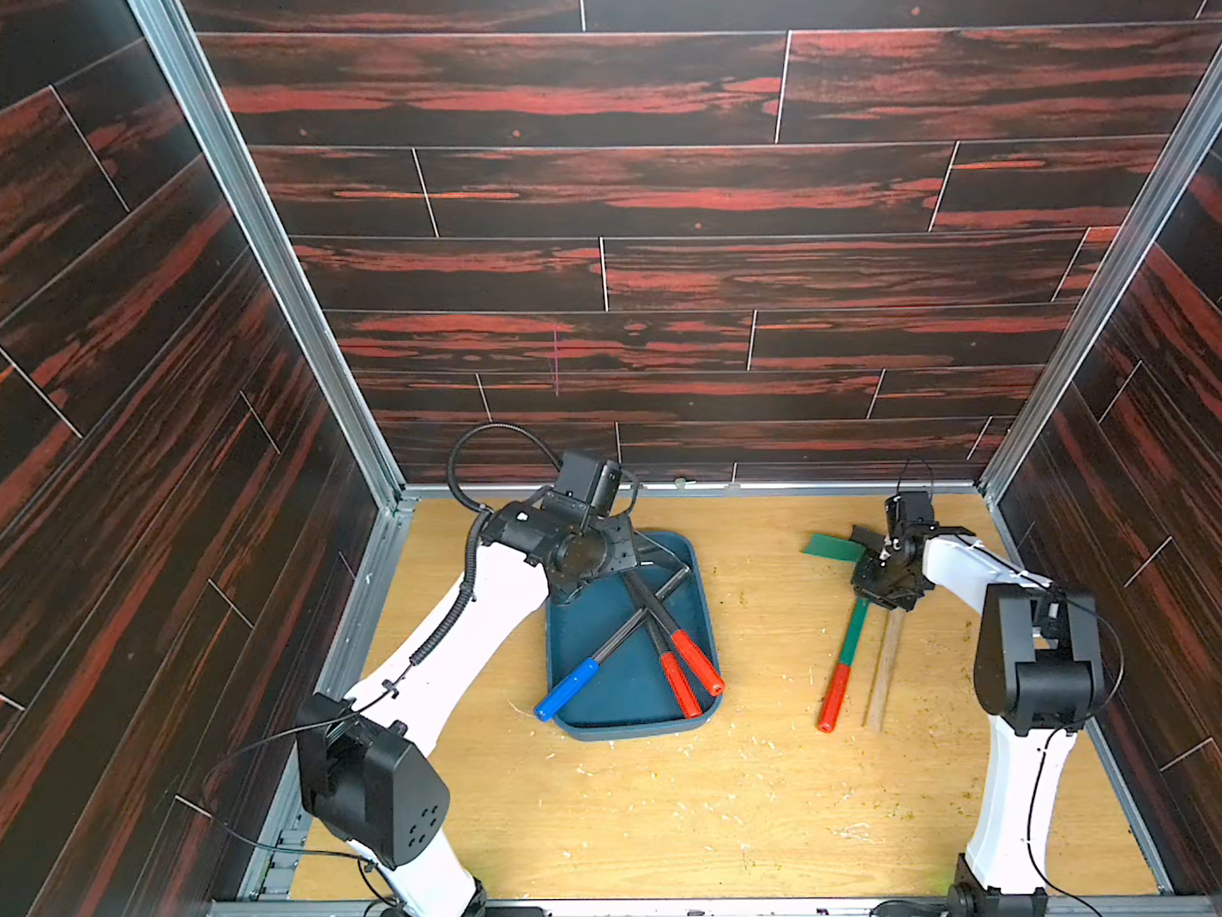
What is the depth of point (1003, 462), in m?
1.182
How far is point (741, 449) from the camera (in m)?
1.190
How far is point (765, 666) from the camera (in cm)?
99.4
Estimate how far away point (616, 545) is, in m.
0.740
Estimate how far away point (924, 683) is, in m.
0.973
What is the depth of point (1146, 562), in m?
0.861
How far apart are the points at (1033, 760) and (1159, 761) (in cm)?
40.2
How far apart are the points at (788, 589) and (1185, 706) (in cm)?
54.8
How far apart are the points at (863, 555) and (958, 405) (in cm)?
36.1
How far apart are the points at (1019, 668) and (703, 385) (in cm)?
66.5
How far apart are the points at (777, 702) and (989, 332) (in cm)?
65.8
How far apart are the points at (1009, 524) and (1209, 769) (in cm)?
56.8
